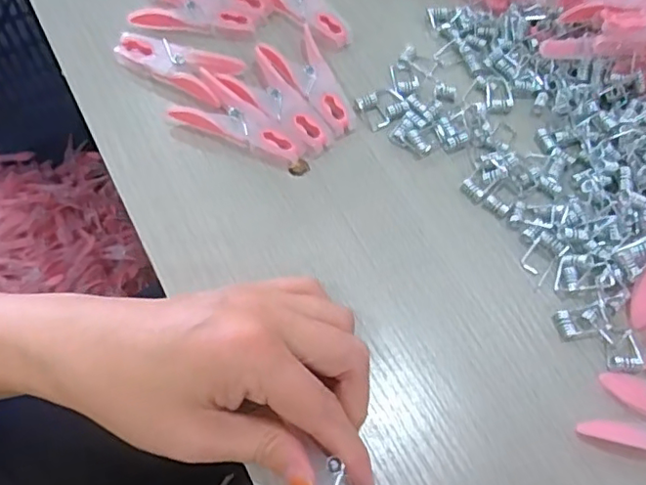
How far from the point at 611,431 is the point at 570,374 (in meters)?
0.030

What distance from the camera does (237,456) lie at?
0.237 meters

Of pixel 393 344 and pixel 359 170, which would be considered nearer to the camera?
pixel 393 344

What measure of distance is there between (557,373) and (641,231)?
0.089 metres

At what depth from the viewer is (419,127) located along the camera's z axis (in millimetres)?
343

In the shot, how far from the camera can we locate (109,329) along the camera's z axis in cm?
23.9

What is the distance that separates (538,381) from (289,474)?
12.8 centimetres

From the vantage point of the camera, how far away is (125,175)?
337 millimetres

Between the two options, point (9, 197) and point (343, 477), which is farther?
point (9, 197)

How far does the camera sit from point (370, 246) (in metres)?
0.315

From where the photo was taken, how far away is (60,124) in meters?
1.154

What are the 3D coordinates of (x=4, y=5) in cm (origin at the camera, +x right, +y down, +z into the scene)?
(-50.0, -37.2, 92.4)

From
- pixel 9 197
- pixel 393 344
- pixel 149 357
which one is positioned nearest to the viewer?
pixel 149 357

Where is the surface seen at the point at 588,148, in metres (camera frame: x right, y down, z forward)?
(0.152, -0.054, 0.336)

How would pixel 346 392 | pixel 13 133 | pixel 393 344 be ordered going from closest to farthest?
pixel 346 392 < pixel 393 344 < pixel 13 133

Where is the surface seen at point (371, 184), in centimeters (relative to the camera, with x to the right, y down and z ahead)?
(2.8, -3.3, 33.5)

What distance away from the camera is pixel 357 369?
250 millimetres

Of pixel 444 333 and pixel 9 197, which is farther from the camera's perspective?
pixel 9 197

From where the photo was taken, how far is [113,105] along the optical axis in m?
0.361

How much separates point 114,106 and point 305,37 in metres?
0.126

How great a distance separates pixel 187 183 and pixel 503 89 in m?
0.199

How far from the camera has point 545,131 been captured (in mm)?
347

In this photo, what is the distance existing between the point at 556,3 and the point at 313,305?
0.255m
